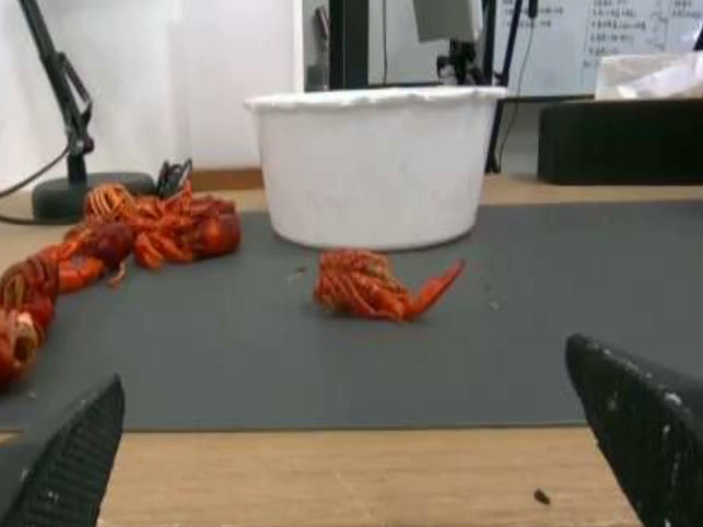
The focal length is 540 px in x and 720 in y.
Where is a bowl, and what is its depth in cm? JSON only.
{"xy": [374, 163], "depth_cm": 38.7}
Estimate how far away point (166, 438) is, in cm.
21.1
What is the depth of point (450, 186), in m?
0.408
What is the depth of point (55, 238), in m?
0.519
